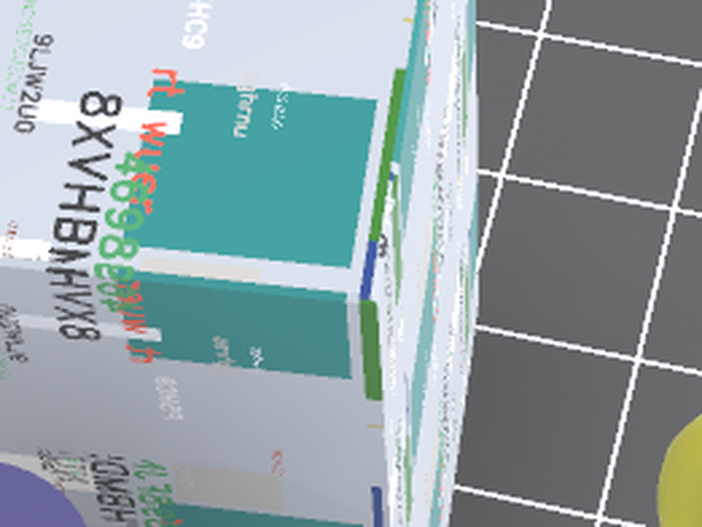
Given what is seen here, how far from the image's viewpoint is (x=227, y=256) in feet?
1.28

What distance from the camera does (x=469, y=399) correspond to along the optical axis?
562 mm

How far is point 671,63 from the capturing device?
1.945ft

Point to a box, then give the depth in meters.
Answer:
(211, 162), 0.396 meters

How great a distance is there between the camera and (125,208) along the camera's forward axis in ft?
1.29

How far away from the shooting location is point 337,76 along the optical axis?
1.317 ft
